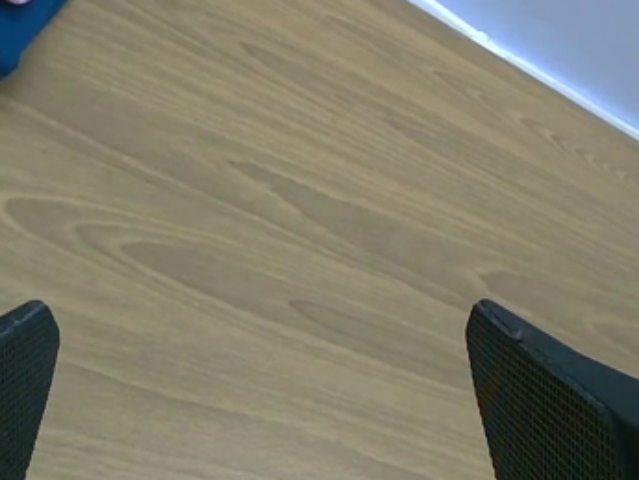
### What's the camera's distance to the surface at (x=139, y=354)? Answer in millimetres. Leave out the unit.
331

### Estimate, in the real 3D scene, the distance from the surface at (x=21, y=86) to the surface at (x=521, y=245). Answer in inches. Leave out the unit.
13.8

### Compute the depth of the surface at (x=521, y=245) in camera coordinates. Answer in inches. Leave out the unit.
20.8

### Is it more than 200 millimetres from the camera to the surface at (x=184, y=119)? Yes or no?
Yes.

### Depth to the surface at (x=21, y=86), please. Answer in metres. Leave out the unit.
0.357

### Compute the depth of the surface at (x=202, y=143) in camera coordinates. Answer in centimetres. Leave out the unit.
40.6

